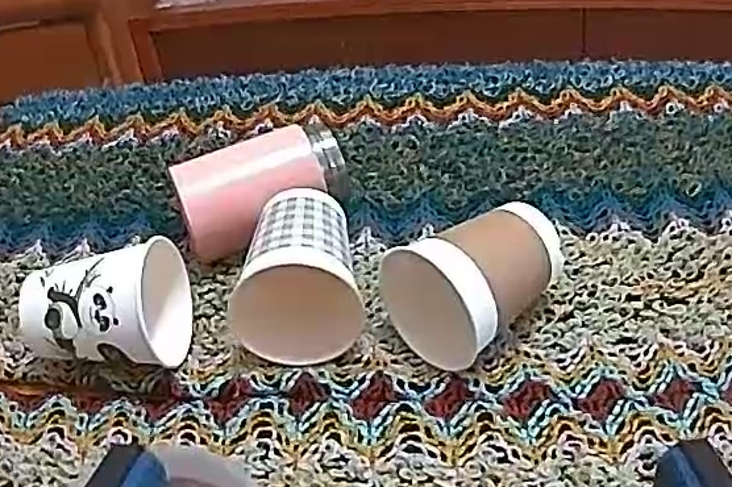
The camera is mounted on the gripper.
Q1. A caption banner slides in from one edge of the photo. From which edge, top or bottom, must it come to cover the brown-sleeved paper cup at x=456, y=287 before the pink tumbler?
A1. bottom

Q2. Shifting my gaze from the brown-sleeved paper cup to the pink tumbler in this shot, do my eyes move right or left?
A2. left

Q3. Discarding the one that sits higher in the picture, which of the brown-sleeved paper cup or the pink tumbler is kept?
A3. the brown-sleeved paper cup

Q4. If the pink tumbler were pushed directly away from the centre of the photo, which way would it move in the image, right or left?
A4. left

